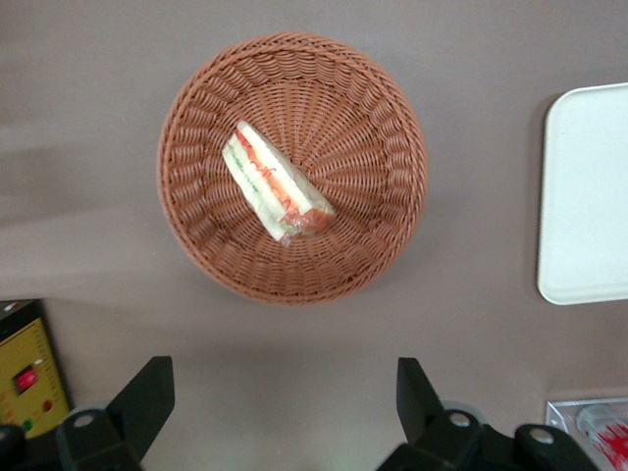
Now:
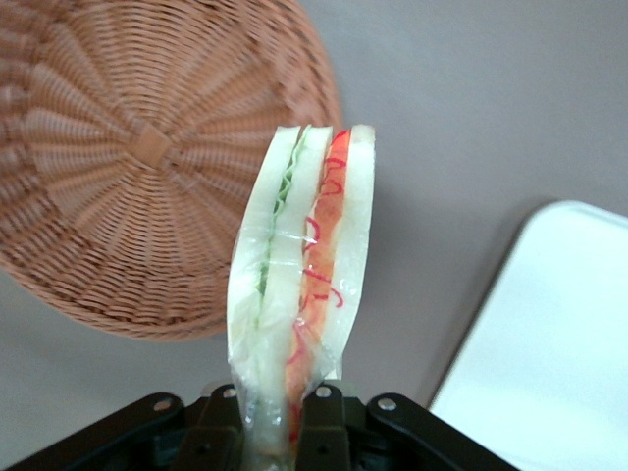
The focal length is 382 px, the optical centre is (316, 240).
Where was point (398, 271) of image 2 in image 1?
[476, 188]
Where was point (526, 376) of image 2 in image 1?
[596, 221]
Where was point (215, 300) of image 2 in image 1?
[370, 255]
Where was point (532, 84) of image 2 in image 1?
[511, 31]
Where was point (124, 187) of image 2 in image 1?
hidden
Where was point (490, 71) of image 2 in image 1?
[480, 35]
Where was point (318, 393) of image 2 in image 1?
on the gripper
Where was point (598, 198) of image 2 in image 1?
[588, 80]
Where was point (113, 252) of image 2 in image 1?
[288, 257]
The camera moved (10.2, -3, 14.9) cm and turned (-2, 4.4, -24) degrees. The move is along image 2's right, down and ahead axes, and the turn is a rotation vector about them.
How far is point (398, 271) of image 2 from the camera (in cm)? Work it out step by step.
In image 1: (476, 188)
Lens distortion: small
With the camera's turn undone = (476, 188) rotated by (2, -4.4, 24) degrees = (453, 238)
Parallax in x = 453 - 398 = 55 px
Pixels from centre = 453 - 316 = 137 px
Depth = (focal length * move right - pixels from centre * move ahead) / parallax = (382 * 10.2 - 137 * 14.9) / 55 = (3896.4 - 2041.3) / 55 = 1855.1 / 55 = 33.7 cm
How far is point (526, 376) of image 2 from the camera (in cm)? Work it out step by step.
In image 1: (596, 221)
Lens distortion: small
With the camera's turn undone = (596, 221) rotated by (2, -4.4, 24) degrees = (541, 313)
Parallax in y = 313 - 376 = -63 px
Pixels from centre = 313 - 240 = 73 px
Depth = (focal length * move down - pixels from centre * move ahead) / parallax = (382 * (-3) - 73 * 14.9) / (-63) = (-1146 - 1087.7) / (-63) = -2233.7 / (-63) = 35.5 cm
